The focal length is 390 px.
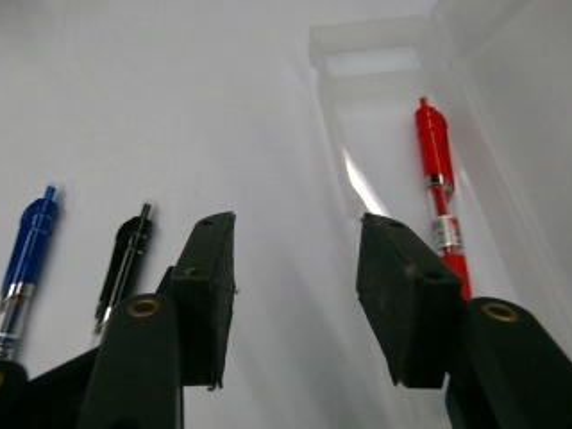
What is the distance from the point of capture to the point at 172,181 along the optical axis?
20.4 centimetres

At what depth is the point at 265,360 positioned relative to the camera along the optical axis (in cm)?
16.7

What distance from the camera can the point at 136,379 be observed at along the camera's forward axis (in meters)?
0.05

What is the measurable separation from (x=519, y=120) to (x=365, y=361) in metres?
0.16

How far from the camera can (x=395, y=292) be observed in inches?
3.22

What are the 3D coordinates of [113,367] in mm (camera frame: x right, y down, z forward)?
(-25, 22, 54)

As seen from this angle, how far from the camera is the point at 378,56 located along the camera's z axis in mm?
247

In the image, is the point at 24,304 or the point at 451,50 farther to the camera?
the point at 451,50

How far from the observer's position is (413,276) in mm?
75

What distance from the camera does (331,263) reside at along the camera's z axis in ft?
0.61

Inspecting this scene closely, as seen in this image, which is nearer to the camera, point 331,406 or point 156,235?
point 331,406

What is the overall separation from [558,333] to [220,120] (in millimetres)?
193

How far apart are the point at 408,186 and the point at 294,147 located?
6.4 cm

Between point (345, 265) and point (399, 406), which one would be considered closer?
point (399, 406)

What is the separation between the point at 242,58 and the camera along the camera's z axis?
0.24 metres

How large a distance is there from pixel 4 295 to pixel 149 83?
0.468 ft

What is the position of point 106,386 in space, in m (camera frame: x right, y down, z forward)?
(-0.024, 0.023, 0.051)

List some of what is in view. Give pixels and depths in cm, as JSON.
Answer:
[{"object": "blue pen", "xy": [22, 269], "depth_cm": 17.1}, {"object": "red pen", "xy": [437, 168], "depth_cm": 20.0}]
